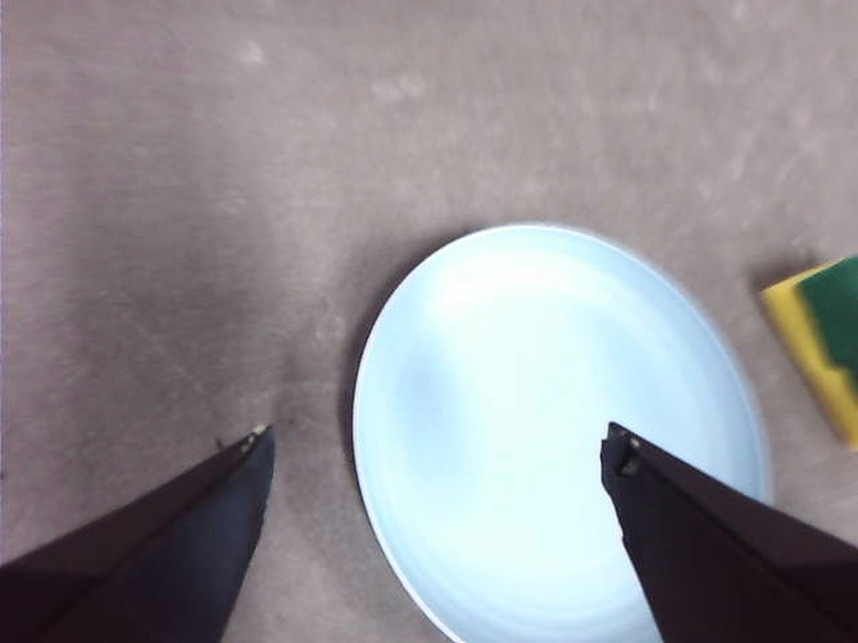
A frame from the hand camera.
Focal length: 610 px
1. Measured only along the gripper's pointing direction, how far away from the fingertips is the plate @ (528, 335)? [centimetres]
The forward offset of the plate from the gripper's fingertips along the tool axis is 16.8 cm.
2. What's the along-axis gap between the gripper tips and the sponge? [centimetres]
The axial distance from the jaws to the sponge is 22.9 cm.
3. The sponge, left of the hand or right of it?
To grasp the sponge, the jaws have to slide right.
